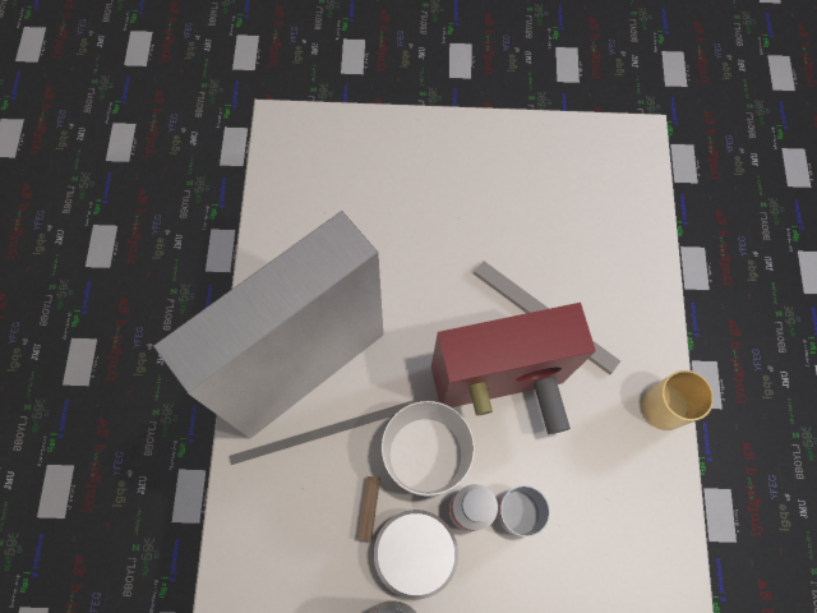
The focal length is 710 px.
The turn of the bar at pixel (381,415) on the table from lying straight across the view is 17°.
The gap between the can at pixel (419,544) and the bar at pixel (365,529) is 0.5 cm.
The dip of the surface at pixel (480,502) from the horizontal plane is 0°.
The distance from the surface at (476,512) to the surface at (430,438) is 12.4 cm.
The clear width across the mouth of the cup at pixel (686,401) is 4.9 cm.
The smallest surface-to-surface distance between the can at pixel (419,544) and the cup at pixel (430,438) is 1.4 cm.
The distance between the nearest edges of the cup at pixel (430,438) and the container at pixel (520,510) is 4.4 cm.
